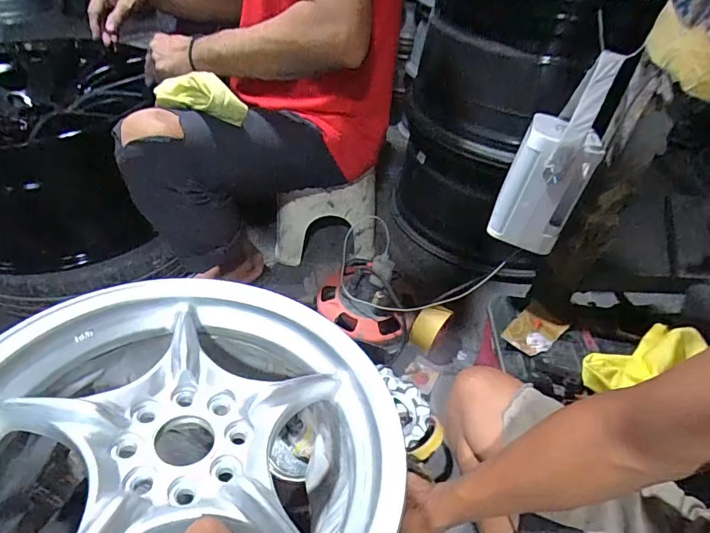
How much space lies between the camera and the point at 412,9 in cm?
140.9

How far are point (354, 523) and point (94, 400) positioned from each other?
0.266 m

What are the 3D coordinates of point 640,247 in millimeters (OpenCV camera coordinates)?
(790, -51, 1249)

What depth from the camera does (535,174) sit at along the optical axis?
61.3 cm

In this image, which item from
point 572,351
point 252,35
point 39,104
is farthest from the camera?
point 39,104

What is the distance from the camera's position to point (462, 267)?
3.570ft

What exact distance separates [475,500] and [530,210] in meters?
0.396

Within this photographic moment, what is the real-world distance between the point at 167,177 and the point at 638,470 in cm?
61.5

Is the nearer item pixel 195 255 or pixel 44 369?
pixel 44 369

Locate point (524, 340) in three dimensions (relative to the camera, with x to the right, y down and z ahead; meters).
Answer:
(0.261, 0.115, 0.682)

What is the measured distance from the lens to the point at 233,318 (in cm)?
54.5

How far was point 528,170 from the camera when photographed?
61.9cm

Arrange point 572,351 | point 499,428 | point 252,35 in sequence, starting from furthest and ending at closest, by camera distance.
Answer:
point 572,351
point 252,35
point 499,428

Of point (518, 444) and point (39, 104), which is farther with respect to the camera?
point (39, 104)

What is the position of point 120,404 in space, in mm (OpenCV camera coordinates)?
(-226, 133, 408)

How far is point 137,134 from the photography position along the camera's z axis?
0.554 m

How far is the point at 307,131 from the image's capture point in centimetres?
77.0

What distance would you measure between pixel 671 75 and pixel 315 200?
60.8 cm

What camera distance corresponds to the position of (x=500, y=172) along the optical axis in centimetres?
92.5

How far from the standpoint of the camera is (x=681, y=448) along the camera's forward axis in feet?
1.041

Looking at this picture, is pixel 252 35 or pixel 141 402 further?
pixel 252 35

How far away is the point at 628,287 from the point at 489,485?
53.3 cm

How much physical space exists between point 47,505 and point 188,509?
0.235 meters
